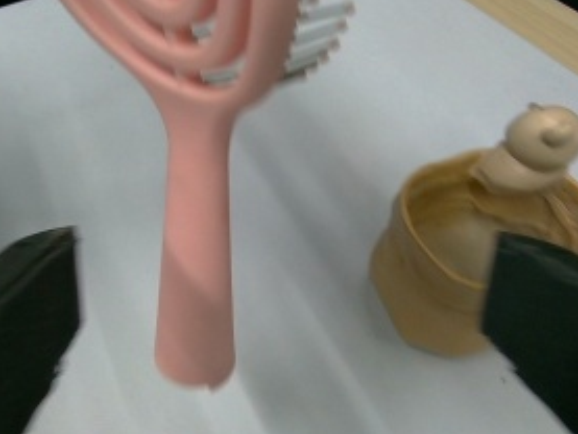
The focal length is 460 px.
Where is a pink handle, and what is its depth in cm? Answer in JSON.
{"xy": [195, 324], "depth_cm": 15.0}
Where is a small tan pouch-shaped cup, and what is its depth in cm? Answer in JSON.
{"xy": [439, 228], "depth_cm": 22.4}
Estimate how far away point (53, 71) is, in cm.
36.8
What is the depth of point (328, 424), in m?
0.21
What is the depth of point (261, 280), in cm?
25.3
